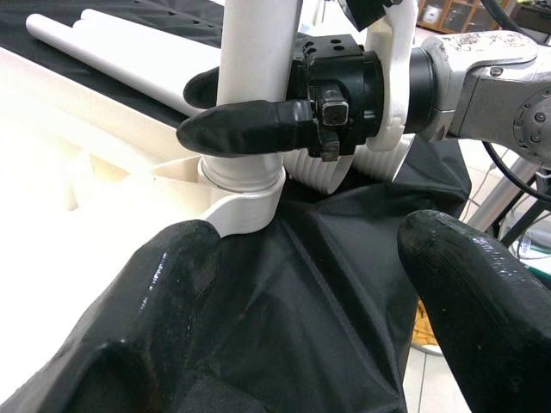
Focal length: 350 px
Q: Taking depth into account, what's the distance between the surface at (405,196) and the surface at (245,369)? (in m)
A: 0.171
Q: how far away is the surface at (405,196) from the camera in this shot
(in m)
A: 0.255
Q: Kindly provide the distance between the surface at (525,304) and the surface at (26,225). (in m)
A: 0.204
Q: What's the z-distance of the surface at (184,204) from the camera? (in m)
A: 0.192
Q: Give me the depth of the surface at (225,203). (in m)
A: 0.183
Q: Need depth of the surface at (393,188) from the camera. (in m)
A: 0.252
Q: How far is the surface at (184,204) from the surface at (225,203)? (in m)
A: 0.025
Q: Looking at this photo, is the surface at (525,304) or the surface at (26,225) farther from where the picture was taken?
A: surface at (26,225)
